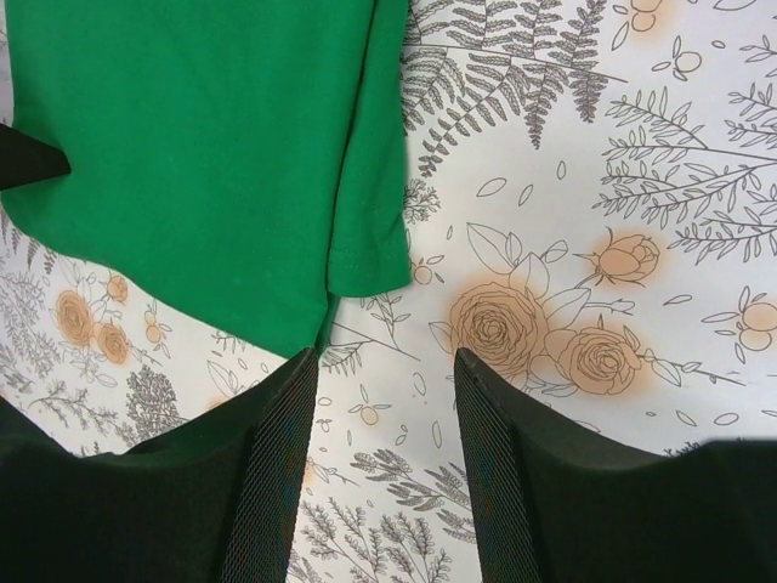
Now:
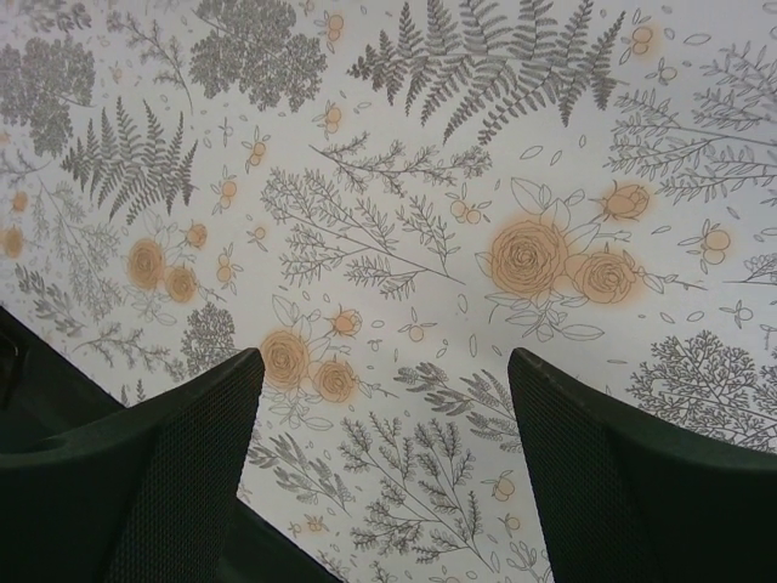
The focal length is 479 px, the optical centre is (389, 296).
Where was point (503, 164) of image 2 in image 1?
[454, 204]
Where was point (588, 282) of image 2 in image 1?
[576, 366]
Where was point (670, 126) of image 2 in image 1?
[691, 147]
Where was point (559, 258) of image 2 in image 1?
[536, 333]
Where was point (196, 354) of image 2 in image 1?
[142, 419]
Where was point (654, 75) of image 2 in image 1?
[666, 66]
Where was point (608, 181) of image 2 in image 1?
[601, 229]
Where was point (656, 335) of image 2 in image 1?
[670, 440]
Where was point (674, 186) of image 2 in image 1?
[697, 237]
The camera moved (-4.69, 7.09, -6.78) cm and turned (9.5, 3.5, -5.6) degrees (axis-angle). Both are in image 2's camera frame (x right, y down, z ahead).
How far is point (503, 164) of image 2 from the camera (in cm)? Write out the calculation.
Match in image 1: (454, 204)
Lens distortion: small
With the camera's turn undone = (454, 204) rotated by (-9.5, -3.5, 5.6) degrees = (428, 290)
Shift in y = 290 - 164 = 126 px
Pixels from centre = 290 - 296 = -6 px
Depth = (focal length * move down - pixels from centre * move ahead) / shift = (479 * 7.09 - (-6) * (-6.78)) / 126 = (3396.11 - 40.68) / 126 = 3355.43 / 126 = 26.6 cm
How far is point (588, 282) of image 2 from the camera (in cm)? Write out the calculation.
Match in image 1: (576, 366)
Lens distortion: small
With the camera's turn undone = (576, 366) rotated by (-9.5, -3.5, 5.6) degrees = (538, 465)
Shift in y = 465 - 282 = 183 px
Pixels from centre = 465 - 296 = 169 px
Depth = (focal length * move down - pixels from centre * move ahead) / shift = (479 * 7.09 - 169 * (-6.78)) / 183 = (3396.11 - (-1145.82)) / 183 = 4541.93 / 183 = 24.8 cm
